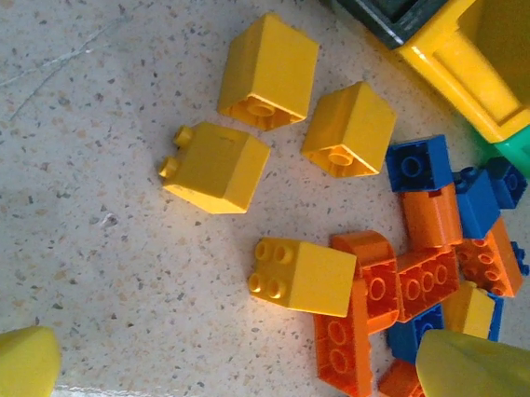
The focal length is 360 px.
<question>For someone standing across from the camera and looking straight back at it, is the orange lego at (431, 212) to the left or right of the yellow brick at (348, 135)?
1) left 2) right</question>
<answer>1</answer>
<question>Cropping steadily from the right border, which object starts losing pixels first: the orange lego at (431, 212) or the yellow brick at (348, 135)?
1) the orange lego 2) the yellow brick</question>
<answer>1</answer>
